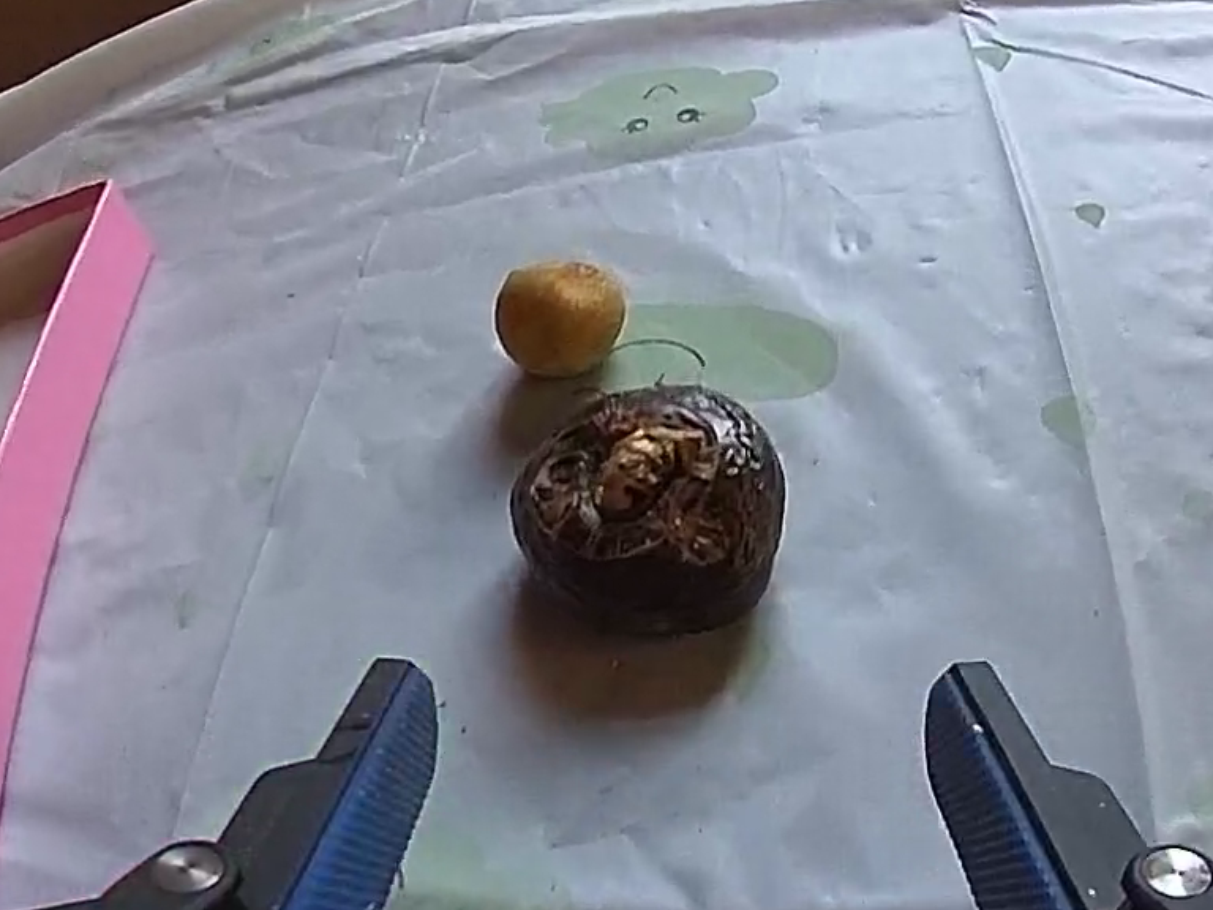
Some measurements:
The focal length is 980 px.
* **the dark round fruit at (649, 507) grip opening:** 0.05 m
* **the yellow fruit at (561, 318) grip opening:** 0.03 m
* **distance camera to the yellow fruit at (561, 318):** 0.19 m
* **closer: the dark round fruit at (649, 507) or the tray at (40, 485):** The dark round fruit
